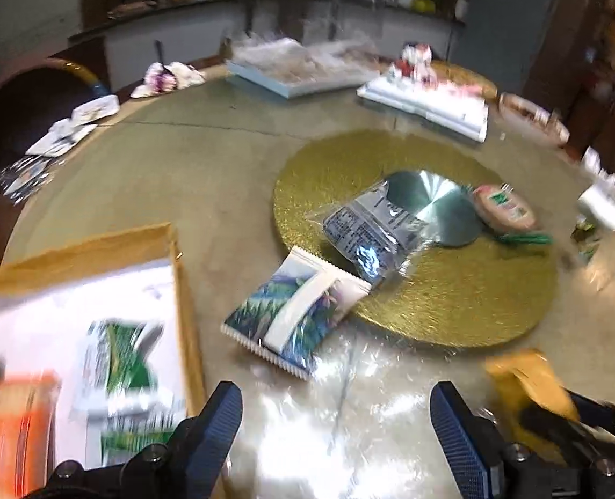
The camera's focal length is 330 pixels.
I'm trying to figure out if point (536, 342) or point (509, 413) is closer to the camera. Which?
point (509, 413)
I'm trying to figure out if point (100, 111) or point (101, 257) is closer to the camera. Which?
point (101, 257)
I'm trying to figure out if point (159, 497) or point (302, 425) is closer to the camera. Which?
point (159, 497)
